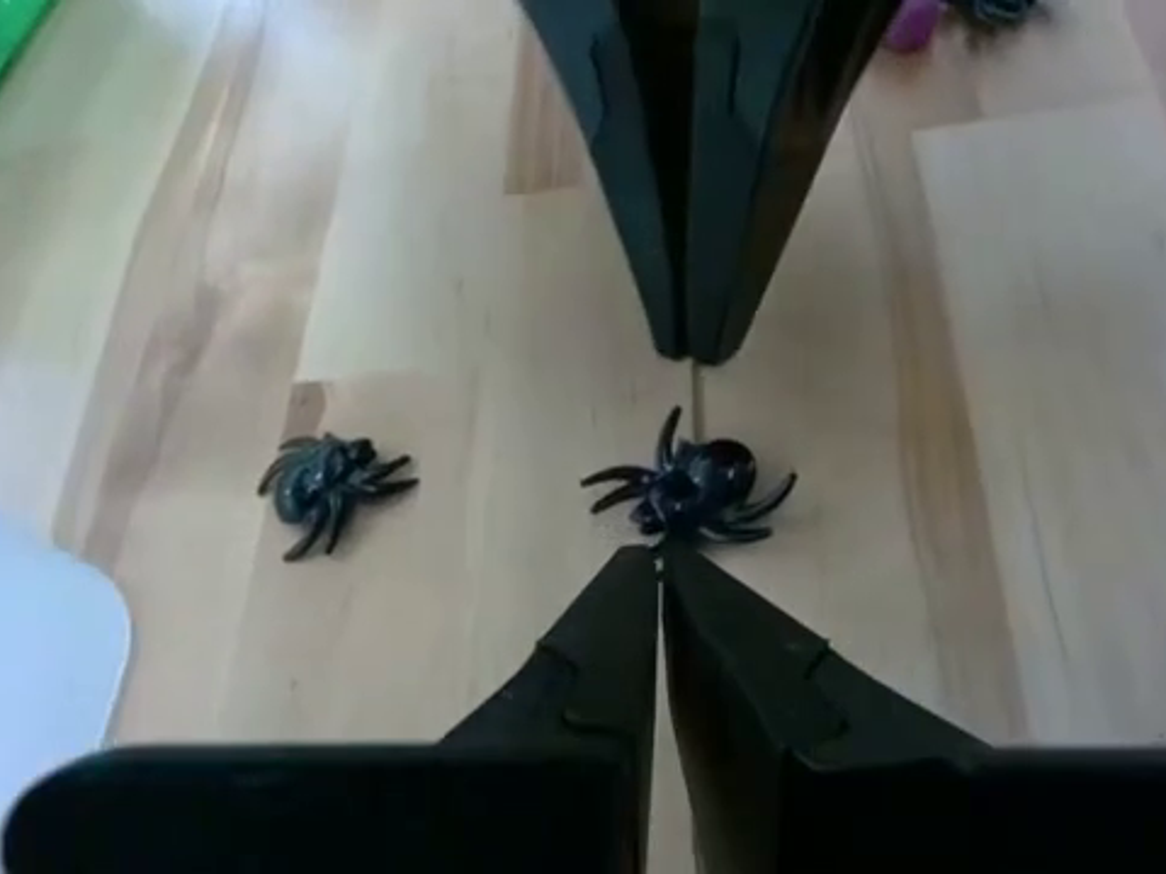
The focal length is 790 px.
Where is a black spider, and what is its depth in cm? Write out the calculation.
Pixel: (324, 474)
Edge pixels: (278, 509), (406, 457)
Span in pixels = sqrt((406 - 278)**2 + (509 - 457)**2) = 138 px
Actual span ~ 2.6 cm
Distance = focal length * actual span / span in pixels = 790 * 2.6 / 138 = 14.9 cm
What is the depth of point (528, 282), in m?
0.163
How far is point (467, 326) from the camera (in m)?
0.163
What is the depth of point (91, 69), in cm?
24.7
